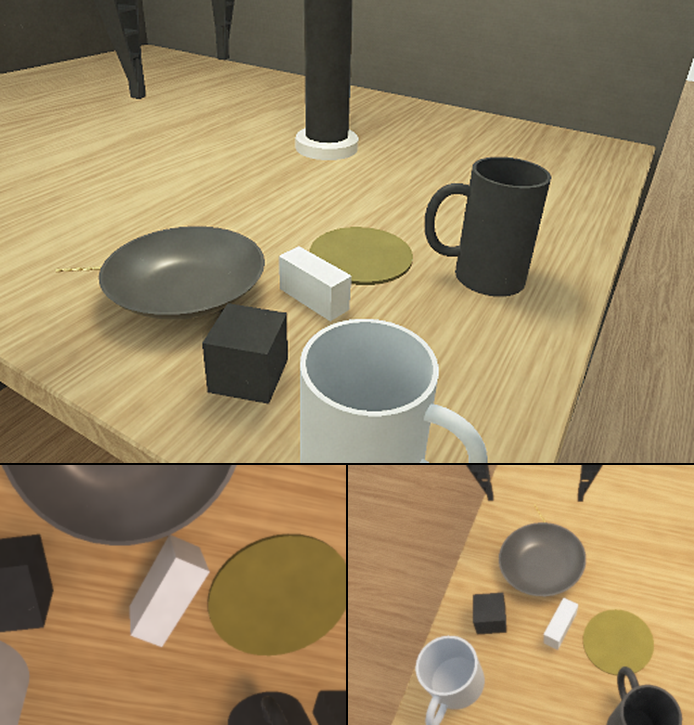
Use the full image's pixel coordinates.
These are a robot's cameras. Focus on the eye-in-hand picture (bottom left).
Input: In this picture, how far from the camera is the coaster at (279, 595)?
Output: Roughly 318 mm
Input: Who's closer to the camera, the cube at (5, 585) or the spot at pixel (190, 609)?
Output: The cube at (5, 585)
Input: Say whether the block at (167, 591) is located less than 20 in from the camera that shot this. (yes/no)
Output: Yes
